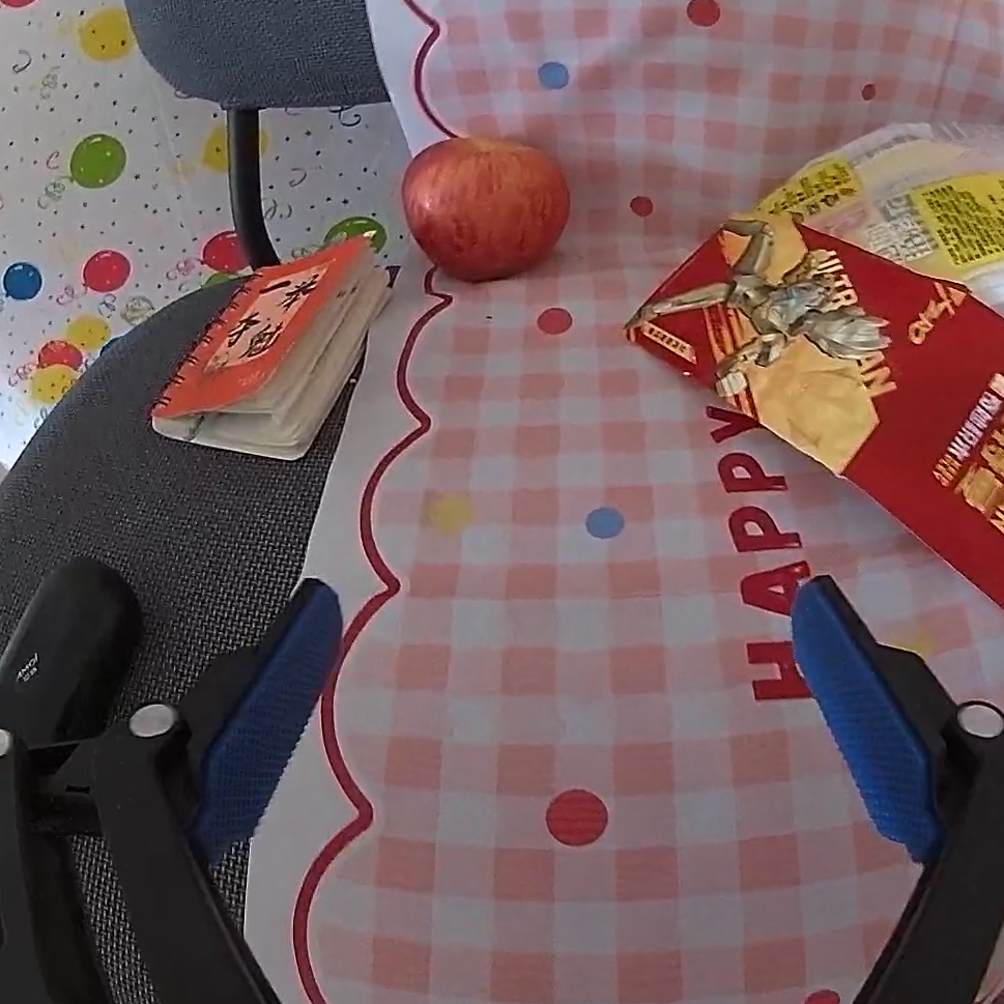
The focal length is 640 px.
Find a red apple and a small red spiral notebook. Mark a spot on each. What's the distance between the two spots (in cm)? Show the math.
Red apple: at (485, 210), depth ≈ 27.1 cm
Small red spiral notebook: at (276, 359), depth ≈ 22.1 cm
Offset in the image plane ≈ 10.1 cm
Depth offset = 27.1 - 22.1 = 5.0 cm
Straight-line distance = sqrt(offset in the image plane^2 + depth offset^2) = sqrt(10.1^2 + 5.0^2) = 11.3 cm
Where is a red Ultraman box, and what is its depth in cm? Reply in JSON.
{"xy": [902, 416], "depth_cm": 18.0}
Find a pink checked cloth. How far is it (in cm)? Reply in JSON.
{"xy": [664, 53], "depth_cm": 26.0}
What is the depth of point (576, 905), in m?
0.123
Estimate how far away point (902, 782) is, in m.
0.062
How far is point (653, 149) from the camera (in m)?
0.303
